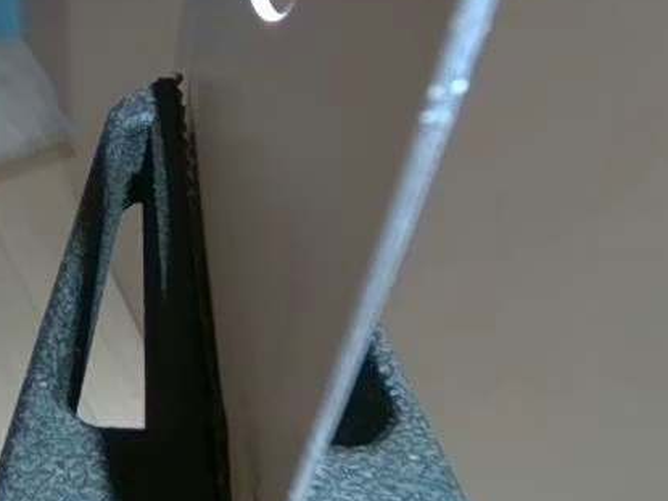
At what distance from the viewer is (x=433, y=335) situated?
0.605m

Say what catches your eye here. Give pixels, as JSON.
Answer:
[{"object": "sign", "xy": [343, 73]}]

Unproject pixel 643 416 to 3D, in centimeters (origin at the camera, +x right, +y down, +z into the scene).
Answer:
(12.2, 6.7, 47.6)

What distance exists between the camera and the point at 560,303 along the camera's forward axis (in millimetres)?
500

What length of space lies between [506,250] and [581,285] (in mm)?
48

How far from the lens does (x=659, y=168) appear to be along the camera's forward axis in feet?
1.384

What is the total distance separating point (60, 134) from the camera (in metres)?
1.320

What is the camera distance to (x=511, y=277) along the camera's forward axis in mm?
525

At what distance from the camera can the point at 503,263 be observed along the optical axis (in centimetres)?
52.6

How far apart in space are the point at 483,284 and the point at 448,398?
9.2 centimetres

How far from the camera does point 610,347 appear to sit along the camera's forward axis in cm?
48.0

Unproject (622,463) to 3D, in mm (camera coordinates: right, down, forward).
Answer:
(119, 91, 500)

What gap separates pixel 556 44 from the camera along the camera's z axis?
0.447 m
